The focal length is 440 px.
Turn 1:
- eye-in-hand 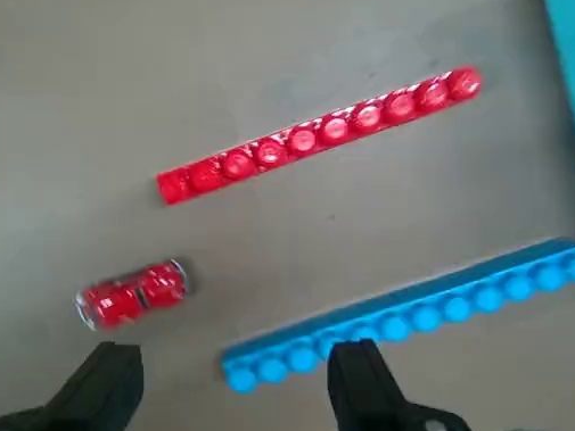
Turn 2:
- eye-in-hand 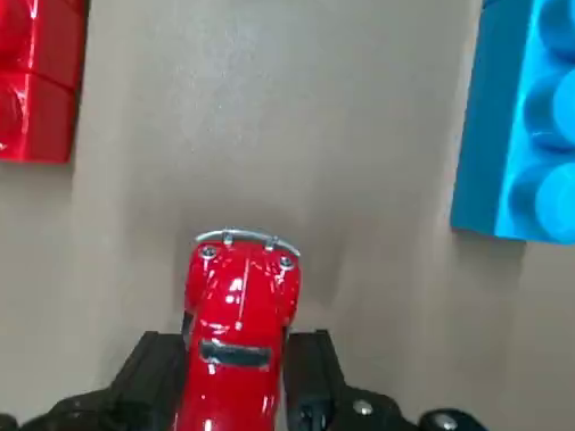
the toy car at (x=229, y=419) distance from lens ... 5.1 inches.
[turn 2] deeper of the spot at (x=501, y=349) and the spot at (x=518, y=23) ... The spot at (x=501, y=349).
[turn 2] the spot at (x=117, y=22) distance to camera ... 7.0 inches.
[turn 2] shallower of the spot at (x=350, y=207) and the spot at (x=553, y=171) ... The spot at (x=553, y=171).
